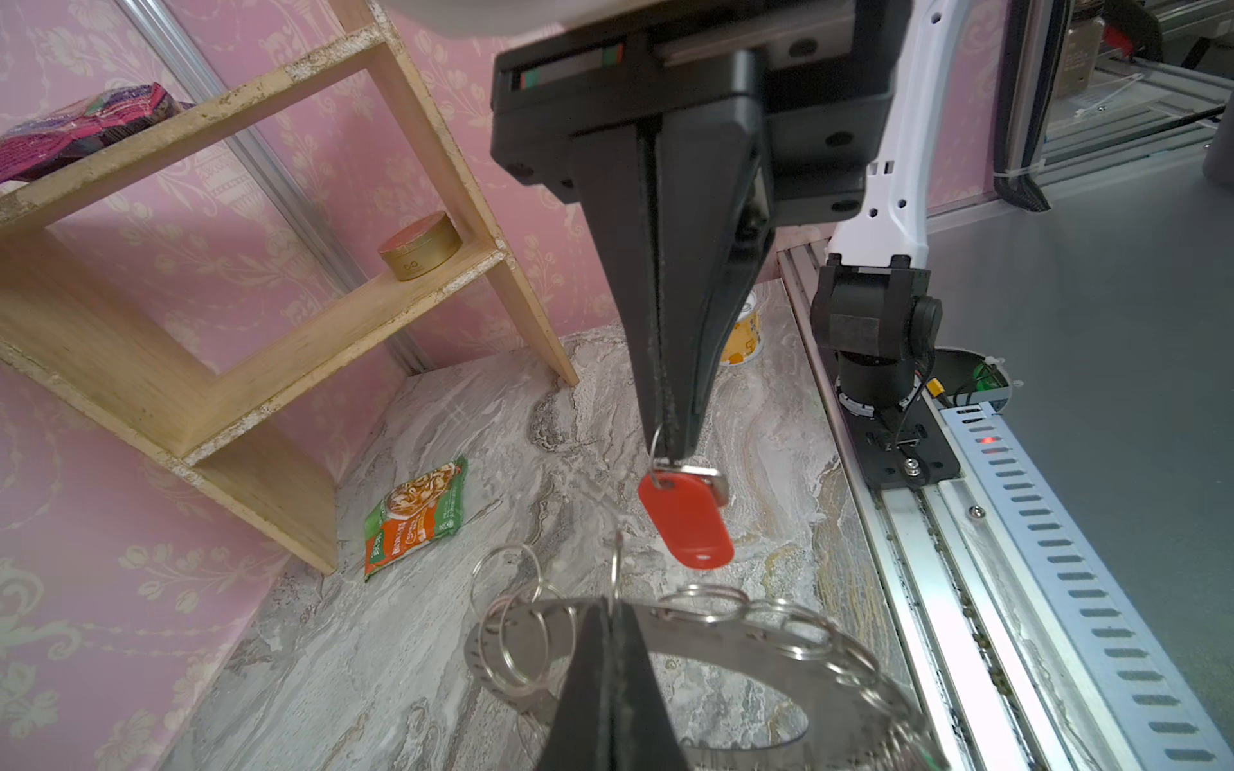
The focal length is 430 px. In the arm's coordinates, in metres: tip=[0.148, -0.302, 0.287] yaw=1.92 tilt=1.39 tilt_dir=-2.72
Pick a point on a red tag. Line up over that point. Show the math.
Red tag: at (683, 509)
Where the gripper would land: below the image
Gap right in the image ≈ 0.018 m
Gap up in the image ≈ 0.034 m
Image right, in the arm's axes = (cos(yaw), sin(yaw)) = (cos(1.92), sin(1.92)) = (-0.342, 0.940)
Image up, in the arm's axes = (-sin(yaw), cos(yaw)) = (-0.940, -0.342)
Move = gap right × image right + gap up × image up = 0.018 × (-0.342, 0.940) + 0.034 × (-0.940, -0.342) = (-0.038, 0.005) m
New position = tip + move = (0.148, -0.302) + (-0.038, 0.005) = (0.110, -0.297) m
Length of the move = √((-0.038)² + 0.005²) = 0.038 m
Lined up before moving (within 0.02 m)? 0.038 ≥ 0.02, so no
